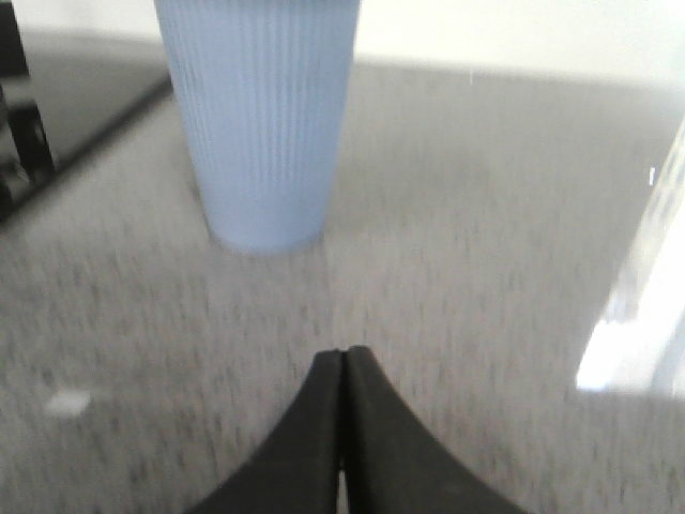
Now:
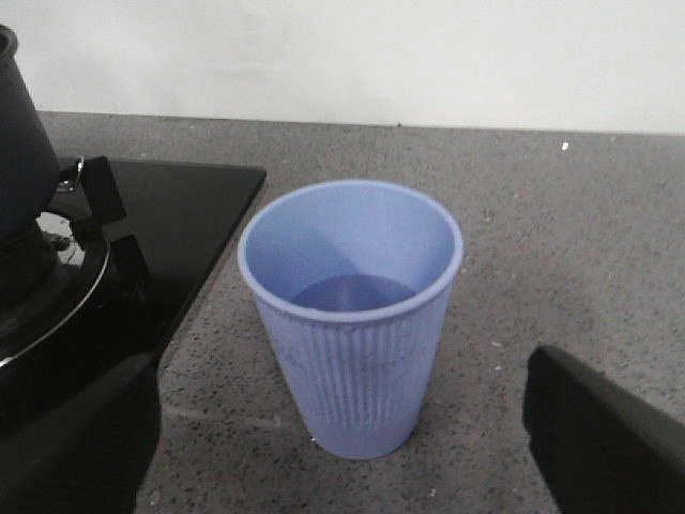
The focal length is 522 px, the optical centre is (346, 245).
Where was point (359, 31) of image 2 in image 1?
out of view
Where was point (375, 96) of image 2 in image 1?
hidden
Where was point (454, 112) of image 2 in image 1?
[372, 47]
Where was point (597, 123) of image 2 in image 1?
[499, 66]
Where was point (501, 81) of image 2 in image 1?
[415, 17]
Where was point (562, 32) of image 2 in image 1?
out of view
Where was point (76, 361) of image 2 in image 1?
out of view
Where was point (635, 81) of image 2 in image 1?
[531, 25]
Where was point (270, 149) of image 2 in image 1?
hidden
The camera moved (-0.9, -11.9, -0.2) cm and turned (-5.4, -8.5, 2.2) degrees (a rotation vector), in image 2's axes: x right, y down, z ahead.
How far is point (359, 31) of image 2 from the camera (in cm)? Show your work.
In image 1: out of view, so can't triangulate
Estimated depth ~ 45.1 cm
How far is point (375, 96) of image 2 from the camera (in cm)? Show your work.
In image 1: hidden, so can't triangulate
Estimated depth ~ 48.5 cm
